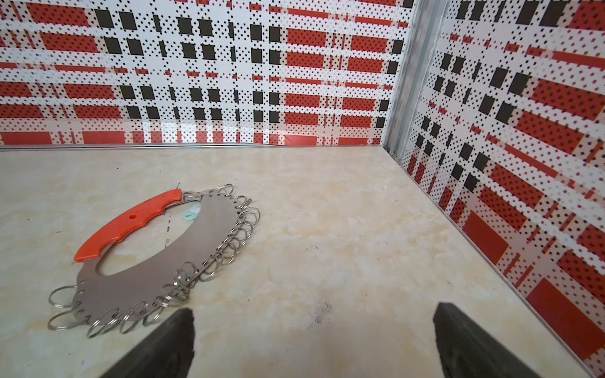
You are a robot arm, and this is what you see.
how far away is the spot at (76, 351) from the red segment at (128, 223)
Around 11.9 centimetres.
how far past the spot at (104, 302) is the spot at (242, 111), depth-wise
27.3 centimetres farther.
How far is the spot at (104, 302) located from the spot at (251, 316)?
Just about 12.2 centimetres.
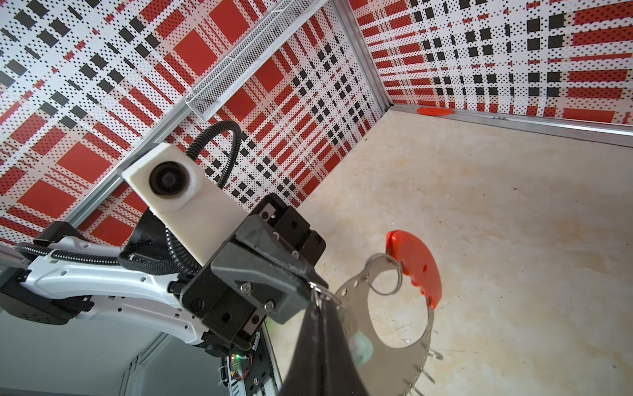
how far away is the spot at (520, 241) from the spot at (502, 270)
Around 5.6 centimetres.
how far past the spot at (103, 33) is the spot at (467, 91), depth-wise
11.3 centimetres farther.
How far is the spot at (545, 371) located from the spot at (145, 80)?
Just about 87.0 centimetres.
